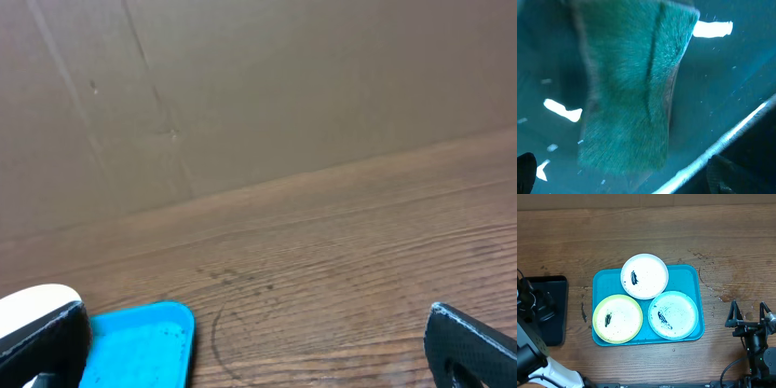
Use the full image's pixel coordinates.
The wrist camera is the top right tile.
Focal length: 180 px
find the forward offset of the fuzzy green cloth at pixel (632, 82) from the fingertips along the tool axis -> approx. 0.029 m
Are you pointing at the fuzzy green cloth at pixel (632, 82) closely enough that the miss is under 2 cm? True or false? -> false
